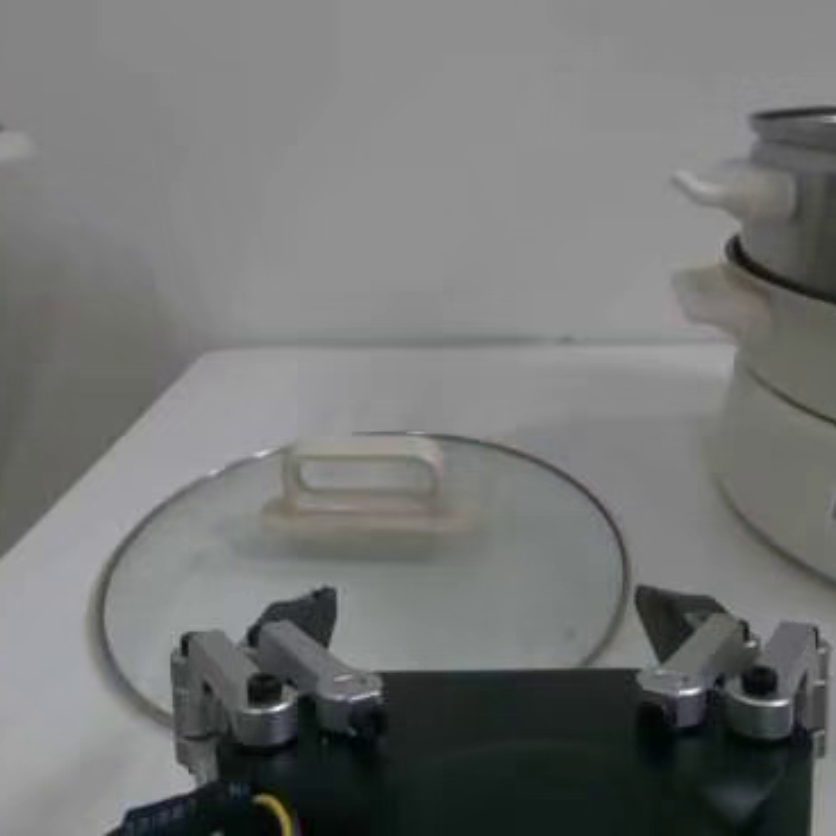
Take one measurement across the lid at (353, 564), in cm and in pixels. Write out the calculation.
Actual span ≈ 28.5 cm
Opposite edges: (99, 596), (618, 531)
Span in pixels = √((618 − 99)² + (596 − 531)²) = 523 px
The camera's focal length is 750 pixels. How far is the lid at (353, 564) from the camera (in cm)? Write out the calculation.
Depth = focal length × actual span / span in pixels = 750 × 28.5 / 523 = 40.9 cm
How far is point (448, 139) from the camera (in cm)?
65.6
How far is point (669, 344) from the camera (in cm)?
71.4
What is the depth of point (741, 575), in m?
0.395
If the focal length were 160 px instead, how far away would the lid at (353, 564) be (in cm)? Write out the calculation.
Depth = focal length × actual span / span in pixels = 160 × 28.5 / 523 = 8.7 cm
